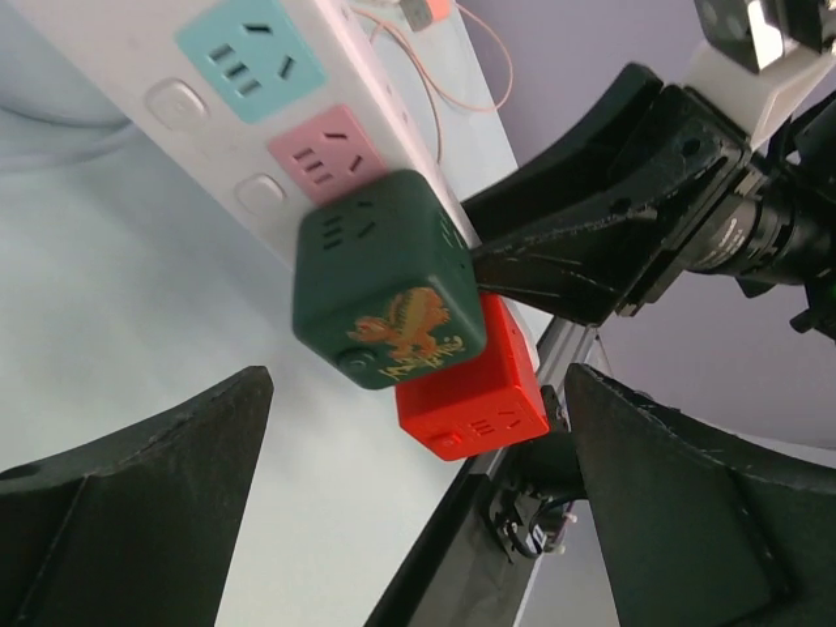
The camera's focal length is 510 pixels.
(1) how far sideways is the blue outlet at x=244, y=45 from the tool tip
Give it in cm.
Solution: Left by 5.0 centimeters
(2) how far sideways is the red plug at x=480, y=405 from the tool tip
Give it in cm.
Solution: Right by 2.7 centimeters
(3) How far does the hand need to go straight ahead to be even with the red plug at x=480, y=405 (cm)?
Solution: ~2.9 centimeters
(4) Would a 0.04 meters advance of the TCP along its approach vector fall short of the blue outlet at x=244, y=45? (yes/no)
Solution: Yes
